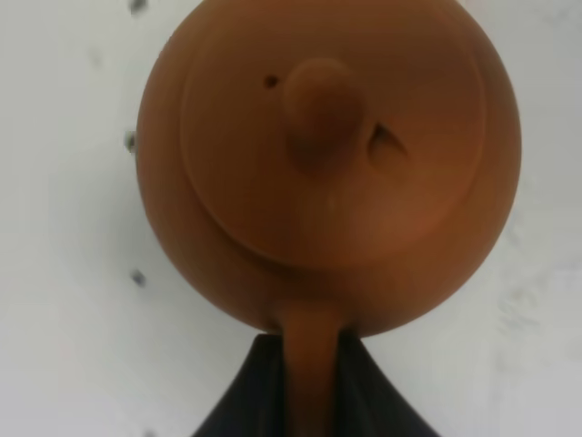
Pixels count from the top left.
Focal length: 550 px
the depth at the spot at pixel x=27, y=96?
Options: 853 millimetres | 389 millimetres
389 millimetres
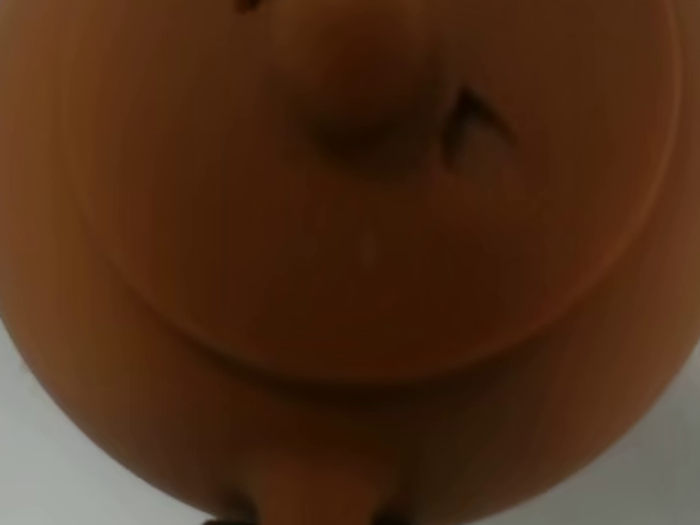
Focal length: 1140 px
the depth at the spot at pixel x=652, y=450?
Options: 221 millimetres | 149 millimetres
221 millimetres
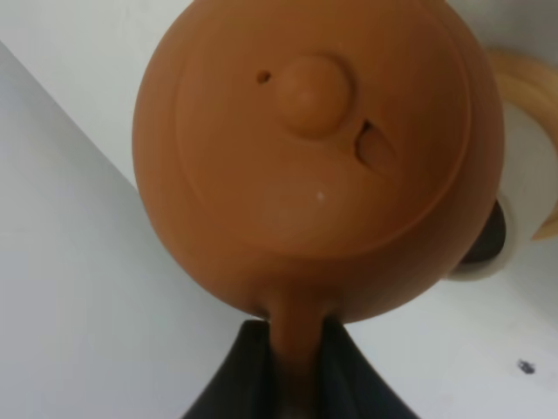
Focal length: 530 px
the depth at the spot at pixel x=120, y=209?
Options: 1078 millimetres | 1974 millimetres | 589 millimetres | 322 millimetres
589 millimetres
